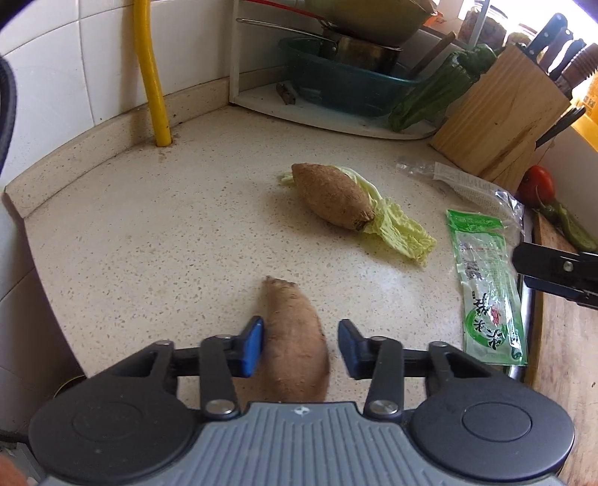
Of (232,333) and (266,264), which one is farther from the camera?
(266,264)

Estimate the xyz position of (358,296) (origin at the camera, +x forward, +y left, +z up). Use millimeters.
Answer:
(193, -40, -27)

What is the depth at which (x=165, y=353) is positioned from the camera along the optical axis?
8.3 centimetres

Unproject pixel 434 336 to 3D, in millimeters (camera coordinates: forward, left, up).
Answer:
(182, -97, -57)

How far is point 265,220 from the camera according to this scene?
22.1 cm

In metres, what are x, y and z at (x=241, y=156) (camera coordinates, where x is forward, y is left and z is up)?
(0.268, 0.061, 0.105)

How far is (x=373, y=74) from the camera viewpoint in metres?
0.266

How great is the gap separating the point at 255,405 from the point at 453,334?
0.587 ft

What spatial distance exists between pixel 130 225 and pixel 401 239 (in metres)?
0.222

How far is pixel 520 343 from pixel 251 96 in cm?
42.6

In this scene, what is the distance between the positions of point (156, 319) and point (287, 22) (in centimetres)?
38.1

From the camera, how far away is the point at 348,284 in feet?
0.647

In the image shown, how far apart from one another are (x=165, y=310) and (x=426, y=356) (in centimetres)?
15.0

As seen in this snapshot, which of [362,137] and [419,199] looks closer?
[419,199]

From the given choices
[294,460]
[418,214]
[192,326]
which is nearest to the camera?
[294,460]

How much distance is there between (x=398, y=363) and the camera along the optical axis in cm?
8.2

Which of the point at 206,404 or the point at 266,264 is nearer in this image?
the point at 206,404

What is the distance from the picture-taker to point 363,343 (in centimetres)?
10.7

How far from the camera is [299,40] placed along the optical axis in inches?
12.41

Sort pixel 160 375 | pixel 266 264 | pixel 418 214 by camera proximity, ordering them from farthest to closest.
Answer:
pixel 418 214, pixel 266 264, pixel 160 375

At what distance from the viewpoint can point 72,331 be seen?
136mm

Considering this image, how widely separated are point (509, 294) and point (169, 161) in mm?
355

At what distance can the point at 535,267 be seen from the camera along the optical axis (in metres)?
0.135
